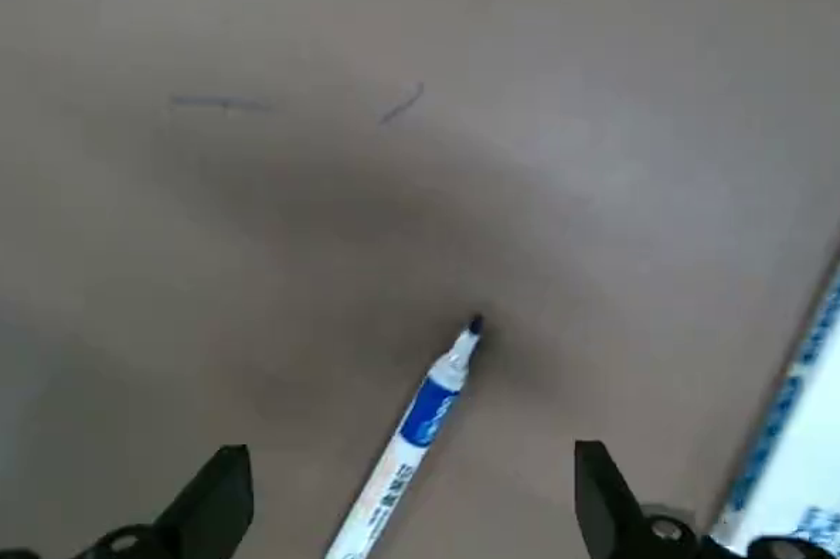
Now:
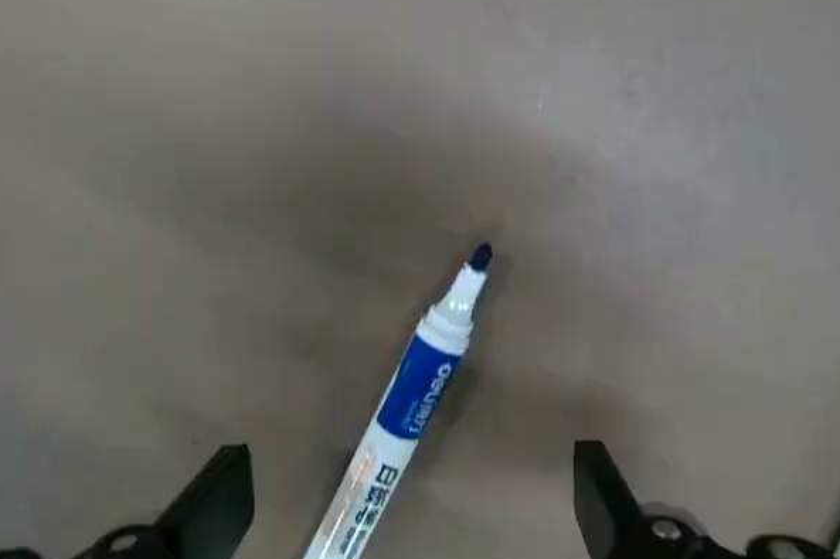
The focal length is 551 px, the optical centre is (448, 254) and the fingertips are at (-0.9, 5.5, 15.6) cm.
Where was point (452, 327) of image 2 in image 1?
[453, 372]
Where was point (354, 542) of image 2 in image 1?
[380, 517]
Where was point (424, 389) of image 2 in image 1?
[432, 414]
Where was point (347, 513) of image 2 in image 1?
[374, 497]
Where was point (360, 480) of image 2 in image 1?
[385, 474]
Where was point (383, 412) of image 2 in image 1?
[403, 427]
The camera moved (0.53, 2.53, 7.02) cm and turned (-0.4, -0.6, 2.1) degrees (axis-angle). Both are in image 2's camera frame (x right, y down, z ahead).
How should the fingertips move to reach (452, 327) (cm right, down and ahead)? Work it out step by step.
In image 1: (453, 372)
Lens distortion: small
Without the rotation = (453, 372) rotated by (0.4, 0.6, -2.1) degrees = (463, 368)
Shift in y = 368 - 327 = 41 px
Pixels from centre = 368 - 254 = 114 px
Depth = (focal length * move down - pixels from centre * move ahead) / shift = (551 * 2.53 - 114 * 7.02) / 41 = (1394.03 - 800.28) / 41 = 593.75 / 41 = 14.5 cm
Right of the camera = (x - centre x) * depth / focal length = (452 - 448) * 14.5 / 551 = 0.1 cm
Down from the camera = (y - centre y) * depth / focal length = (327 - 254) * 14.5 / 551 = 1.9 cm
From the fingertips = (right, down, depth) - fingertips = (0.1, 1.9, 14.5) - (-0.9, 5.5, 15.6) = (1.0, -3.6, -1.1) cm
Would the fingertips close on that exact spot? no
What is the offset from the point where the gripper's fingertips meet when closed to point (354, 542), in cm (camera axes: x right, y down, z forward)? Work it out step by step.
In image 1: (380, 517)
Lens distortion: small
Without the rotation = (380, 517) rotated by (0.4, 0.6, -2.1) degrees = (396, 514)
Shift in x = 396 - 354 = 42 px
Pixels from centre = 396 - 448 = -52 px
Depth = (focal length * move right - pixels from centre * move ahead) / shift = (551 * 0.53 - (-52) * 7.02) / 42 = (292.03 - (-365.04)) / 42 = 657.07 / 42 = 15.6 cm
Right of the camera ≈ -2.7 cm
Down from the camera ≈ 8.3 cm
From the fingertips = (right, down, depth) - fingertips = (-2.7, 8.3, 15.6) - (-0.9, 5.5, 15.6) = (-1.8, 2.8, 0.0) cm
Would the fingertips close on that exact spot? no
